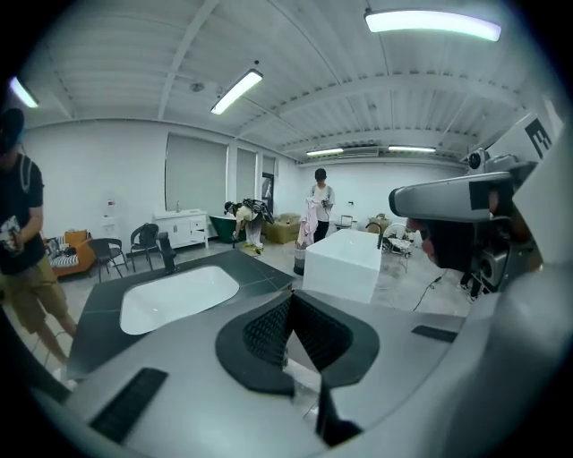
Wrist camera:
Give me the depth of the basin @ 176,295. (Unit: cm)
44

In this picture, how far from the camera is the spot at 307,250? (Unit: cm)
141

Checking: how far is the basin @ 176,295 from the spot at 241,272? (Unit: cm)
31

Let me check the distance from the spot at 307,250 to the spot at 253,148. (Unit: cm)
384

Compared with the spot at 253,148, is the spot at 329,276 farther from the camera?
Nope

Along the viewing direction, how far away is the spot at 222,173? (Unit: cm)
329

If you measured from the camera, would the spot at 241,272 or the spot at 265,213 be closer?
spot at 241,272

What's the z-distance of the spot at 293,217 from the camera? (Unit: cm)
348

